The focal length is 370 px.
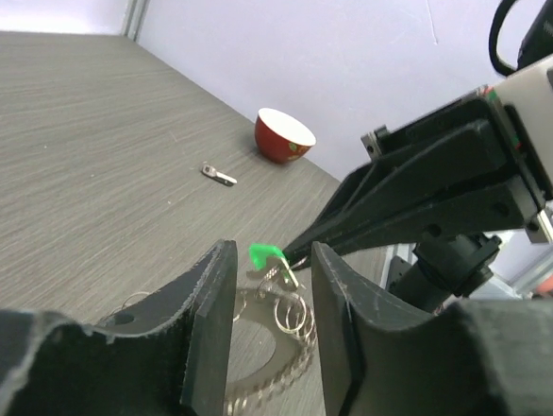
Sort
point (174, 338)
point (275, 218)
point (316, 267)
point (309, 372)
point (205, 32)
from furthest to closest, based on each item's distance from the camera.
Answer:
point (205, 32) > point (275, 218) > point (309, 372) > point (316, 267) > point (174, 338)

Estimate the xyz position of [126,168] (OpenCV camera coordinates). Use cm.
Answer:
(-18.7, -4.9, 46.6)

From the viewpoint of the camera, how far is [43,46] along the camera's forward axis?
0.602 metres

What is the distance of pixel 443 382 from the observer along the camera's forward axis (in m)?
0.041

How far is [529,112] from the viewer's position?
0.511 feet

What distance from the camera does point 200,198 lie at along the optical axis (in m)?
0.491

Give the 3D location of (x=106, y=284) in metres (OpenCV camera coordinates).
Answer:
(-0.151, 0.067, 0.330)

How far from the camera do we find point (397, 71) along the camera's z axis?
67.2 centimetres

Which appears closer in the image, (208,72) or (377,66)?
(377,66)

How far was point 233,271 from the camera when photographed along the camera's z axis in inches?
5.29

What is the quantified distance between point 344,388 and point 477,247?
1.362ft

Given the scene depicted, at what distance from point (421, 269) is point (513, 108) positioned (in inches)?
14.17

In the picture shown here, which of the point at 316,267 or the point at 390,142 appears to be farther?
the point at 390,142

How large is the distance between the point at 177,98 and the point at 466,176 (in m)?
0.622

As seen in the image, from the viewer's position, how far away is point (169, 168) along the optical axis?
1.669 ft

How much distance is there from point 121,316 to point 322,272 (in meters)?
0.062

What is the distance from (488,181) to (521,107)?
3.4 cm

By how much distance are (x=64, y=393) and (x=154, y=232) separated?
385mm

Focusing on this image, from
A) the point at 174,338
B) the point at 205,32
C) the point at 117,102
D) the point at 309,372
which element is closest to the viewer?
the point at 174,338

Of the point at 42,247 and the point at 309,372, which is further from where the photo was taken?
the point at 309,372

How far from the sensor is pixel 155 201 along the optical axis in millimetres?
444

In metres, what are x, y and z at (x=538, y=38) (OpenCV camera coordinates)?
(0.139, -0.090, 0.192)

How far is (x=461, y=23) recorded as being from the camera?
0.607 metres
